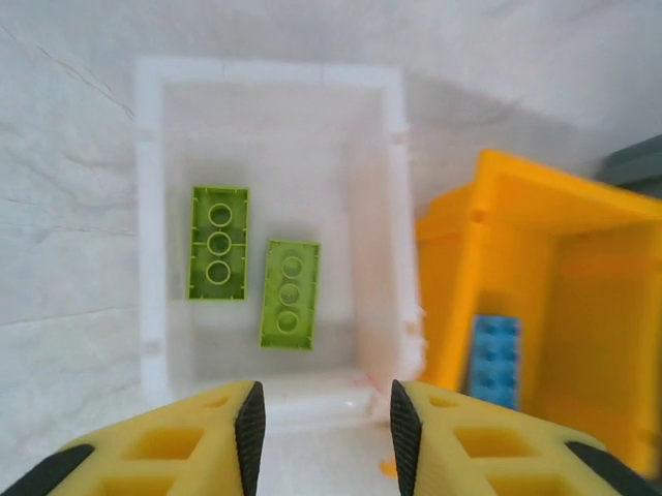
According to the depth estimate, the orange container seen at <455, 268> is 0.20 meters from the camera.
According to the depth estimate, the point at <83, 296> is 0.23 meters from the camera.
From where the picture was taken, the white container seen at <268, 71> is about 0.19 meters away.
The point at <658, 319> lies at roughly 0.21 meters from the camera.
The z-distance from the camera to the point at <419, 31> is 0.29 meters.
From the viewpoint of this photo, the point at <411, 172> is 0.28 meters away.
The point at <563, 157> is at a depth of 0.30 meters.
